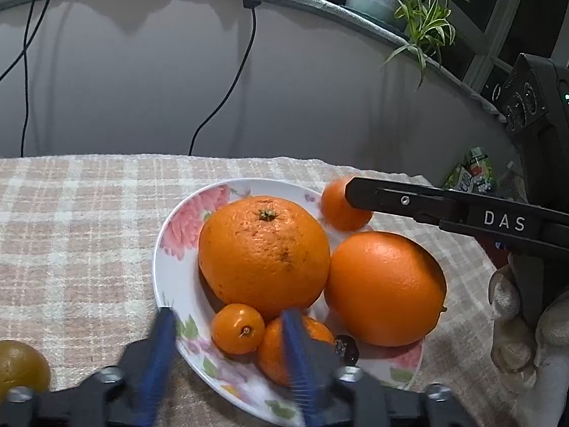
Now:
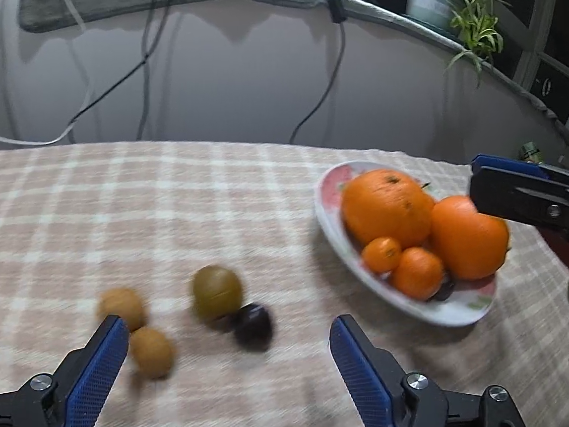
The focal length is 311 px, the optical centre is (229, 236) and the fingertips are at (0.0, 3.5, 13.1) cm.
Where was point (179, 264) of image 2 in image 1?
out of view
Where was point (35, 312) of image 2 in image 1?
out of view
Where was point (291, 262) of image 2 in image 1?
[125, 325]
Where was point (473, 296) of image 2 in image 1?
[387, 368]
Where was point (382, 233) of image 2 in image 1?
[243, 296]
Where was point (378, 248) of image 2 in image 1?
[231, 322]
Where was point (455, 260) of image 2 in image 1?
[363, 321]
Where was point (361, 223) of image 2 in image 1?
[215, 279]
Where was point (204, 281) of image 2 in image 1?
out of view
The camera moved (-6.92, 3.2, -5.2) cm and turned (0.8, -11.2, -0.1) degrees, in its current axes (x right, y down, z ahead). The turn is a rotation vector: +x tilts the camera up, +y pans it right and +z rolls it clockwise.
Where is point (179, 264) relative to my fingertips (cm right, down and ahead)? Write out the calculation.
In image 1: out of view, so can't triangulate
Depth by eye ≈ 20.5 cm
Right of the camera = (x - centre x) · depth / focal length = (179 - 229) · 20.5 / 311 = -3.3 cm
Down from the camera = (y - centre y) · depth / focal length = (264 - 236) · 20.5 / 311 = 1.8 cm
From the fingertips = (right, down, depth) - fingertips = (-3.3, 1.8, 20.5) - (0.0, 3.5, 13.1) = (-3.3, -1.7, 7.4) cm
Between the fingers? no
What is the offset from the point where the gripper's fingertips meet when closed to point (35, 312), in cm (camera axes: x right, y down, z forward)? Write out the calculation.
In image 1: out of view, so can't triangulate
Depth by eye ≈ 16.2 cm
Right of the camera ≈ -12.1 cm
Down from the camera ≈ 4.7 cm
From the fingertips = (right, down, depth) - fingertips = (-12.1, 4.7, 16.2) - (0.0, 3.5, 13.1) = (-12.1, 1.2, 3.1) cm
Between the fingers? no
